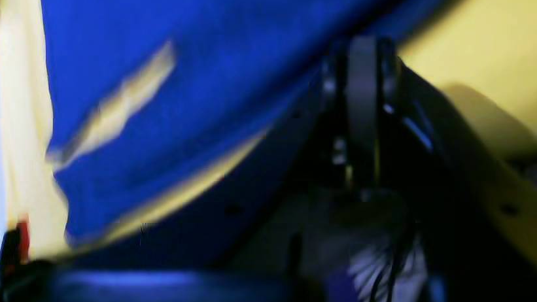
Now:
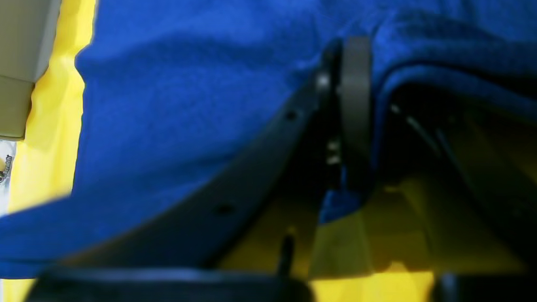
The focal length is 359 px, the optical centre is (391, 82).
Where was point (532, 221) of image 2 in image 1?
on the gripper
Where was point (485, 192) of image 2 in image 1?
on the gripper
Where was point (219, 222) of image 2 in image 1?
on the gripper
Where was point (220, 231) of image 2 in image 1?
on the gripper
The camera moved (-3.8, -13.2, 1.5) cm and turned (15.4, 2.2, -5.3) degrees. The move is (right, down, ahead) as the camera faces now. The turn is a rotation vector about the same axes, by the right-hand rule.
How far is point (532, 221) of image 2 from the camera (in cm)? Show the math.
In image 1: it moves with the camera, so can't triangulate
Depth ≈ 5.6 cm
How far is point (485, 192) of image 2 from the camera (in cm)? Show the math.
In image 1: it moves with the camera, so can't triangulate
Depth ≈ 6.2 cm
